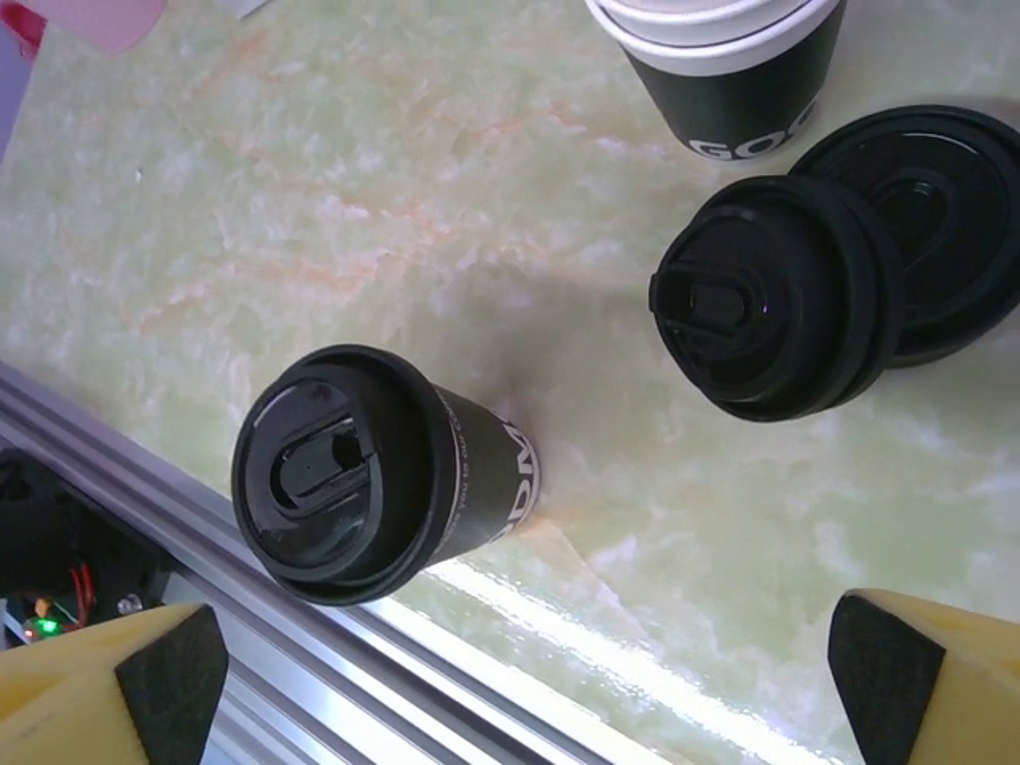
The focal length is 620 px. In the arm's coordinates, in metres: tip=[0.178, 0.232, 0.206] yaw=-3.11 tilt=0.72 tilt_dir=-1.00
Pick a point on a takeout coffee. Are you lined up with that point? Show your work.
Takeout coffee: pixel (359, 469)
Spot straight below the gripper: (711, 532)
Offset right in the image ≈ -0.086 m
Offset up in the image ≈ 0.028 m
Image right, in the arm's axes = (cos(yaw), sin(yaw)) = (cos(-3.11), sin(-3.11)) = (-1.000, -0.032)
Image up, in the arm's axes = (-sin(yaw), cos(yaw)) = (0.032, -1.000)
Move = offset right · image right + offset up · image up = -0.086 · (-1.000, -0.032) + 0.028 · (0.032, -1.000) = (0.087, -0.025) m
New position = tip + move = (0.178, 0.232) + (0.087, -0.025) = (0.265, 0.207) m
Length of the move = √(0.087² + (-0.025)²) = 0.091 m
Lined up (within 0.02 m)? 0.091 ≥ 0.02, so no
